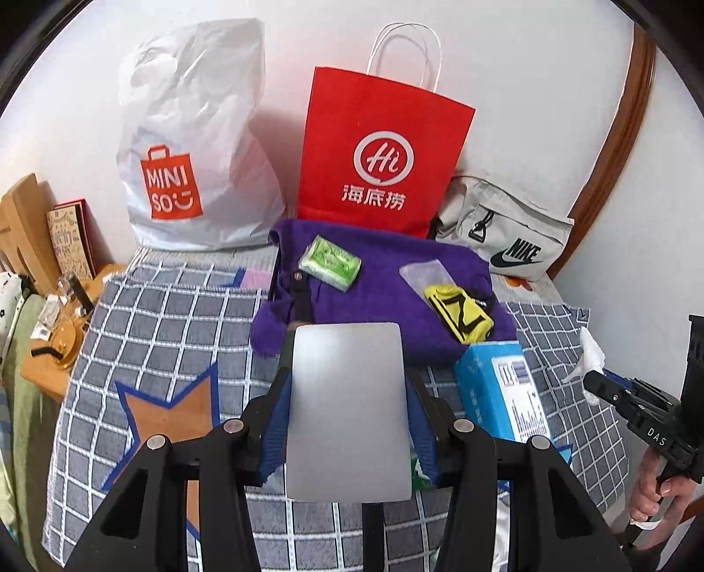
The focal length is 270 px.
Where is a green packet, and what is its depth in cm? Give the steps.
Location: (330, 262)
Endpoints: (305, 250), (356, 278)
Size in pixels = √((356 − 305)² + (278 − 250)²) = 58 px
True size ≈ 8.0 cm
Distance from the camera = focal length × true size / size in pixels = 270 × 8.0 / 58 = 37.2 cm
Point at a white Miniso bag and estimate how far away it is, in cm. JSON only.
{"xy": [194, 150], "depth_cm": 22.4}
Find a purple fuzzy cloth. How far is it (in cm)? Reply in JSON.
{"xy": [379, 291], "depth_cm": 38.2}
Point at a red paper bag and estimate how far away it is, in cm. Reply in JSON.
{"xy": [379, 163], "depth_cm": 34.5}
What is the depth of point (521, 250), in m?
0.443
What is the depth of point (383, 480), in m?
0.094
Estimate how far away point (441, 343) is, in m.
0.304
